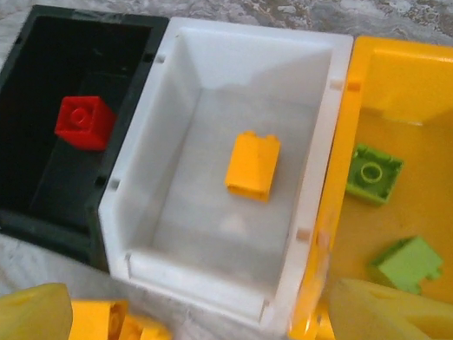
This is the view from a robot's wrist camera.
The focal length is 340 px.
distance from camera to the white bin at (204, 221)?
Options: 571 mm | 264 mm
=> 264 mm
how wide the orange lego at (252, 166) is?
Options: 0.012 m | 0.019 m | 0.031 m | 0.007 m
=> 0.031 m
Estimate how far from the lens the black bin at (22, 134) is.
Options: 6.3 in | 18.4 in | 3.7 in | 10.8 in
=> 10.8 in
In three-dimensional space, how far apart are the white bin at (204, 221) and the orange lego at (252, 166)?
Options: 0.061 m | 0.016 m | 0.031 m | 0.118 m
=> 0.061 m
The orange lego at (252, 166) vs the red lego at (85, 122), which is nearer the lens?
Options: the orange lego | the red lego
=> the orange lego
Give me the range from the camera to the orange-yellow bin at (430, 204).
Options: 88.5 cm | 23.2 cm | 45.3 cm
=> 23.2 cm
